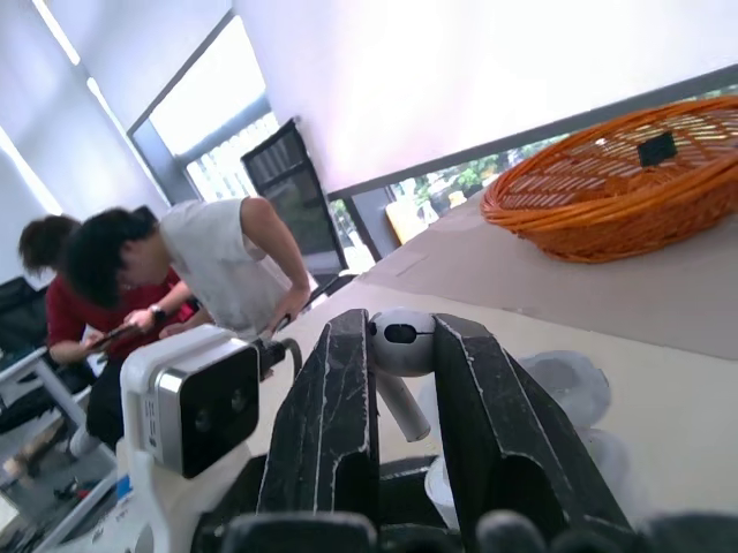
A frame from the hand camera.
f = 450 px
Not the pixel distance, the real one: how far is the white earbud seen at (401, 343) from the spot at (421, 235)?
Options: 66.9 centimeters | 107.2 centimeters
66.9 centimeters

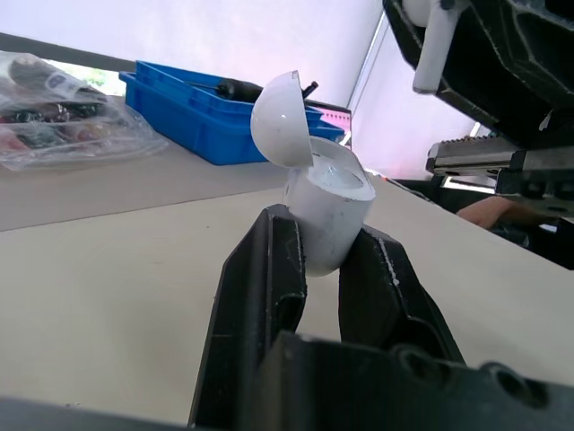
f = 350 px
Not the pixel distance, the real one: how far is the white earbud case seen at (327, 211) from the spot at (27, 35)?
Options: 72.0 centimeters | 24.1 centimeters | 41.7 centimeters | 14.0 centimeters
72.0 centimeters

